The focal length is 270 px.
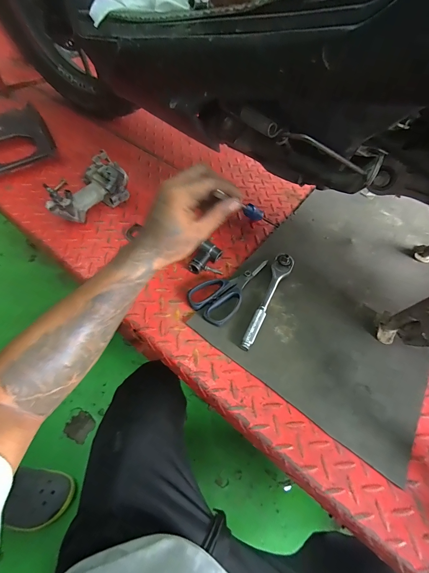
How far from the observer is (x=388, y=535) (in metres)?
0.292

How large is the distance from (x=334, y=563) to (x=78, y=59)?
48.93 inches

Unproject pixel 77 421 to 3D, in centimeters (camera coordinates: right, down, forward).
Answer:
(-42.2, 41.4, 83.5)

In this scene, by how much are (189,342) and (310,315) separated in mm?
202

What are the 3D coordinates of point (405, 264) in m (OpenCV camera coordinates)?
(0.376, -0.044, 0.533)

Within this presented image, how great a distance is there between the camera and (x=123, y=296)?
1.076 ft

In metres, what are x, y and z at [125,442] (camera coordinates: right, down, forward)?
(-0.162, 0.285, 0.496)

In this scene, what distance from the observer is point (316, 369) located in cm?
39.4

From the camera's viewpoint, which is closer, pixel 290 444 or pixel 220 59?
pixel 220 59

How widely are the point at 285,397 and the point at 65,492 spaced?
2.314 feet

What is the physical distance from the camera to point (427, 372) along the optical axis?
1.321 feet

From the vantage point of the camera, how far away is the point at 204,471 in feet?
2.587

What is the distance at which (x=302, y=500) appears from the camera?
0.760 meters

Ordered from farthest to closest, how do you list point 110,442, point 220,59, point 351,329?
point 110,442, point 351,329, point 220,59

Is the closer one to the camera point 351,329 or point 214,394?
point 214,394

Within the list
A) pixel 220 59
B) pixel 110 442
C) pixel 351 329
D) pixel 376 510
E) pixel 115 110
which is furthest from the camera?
pixel 115 110

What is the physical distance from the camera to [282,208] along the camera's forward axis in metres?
0.608

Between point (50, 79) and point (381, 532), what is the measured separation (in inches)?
46.05

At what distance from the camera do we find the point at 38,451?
0.766m

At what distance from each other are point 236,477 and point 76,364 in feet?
2.254

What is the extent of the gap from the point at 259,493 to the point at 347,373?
0.594 metres

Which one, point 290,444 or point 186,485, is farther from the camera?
point 186,485

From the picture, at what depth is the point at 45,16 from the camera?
1.972ft
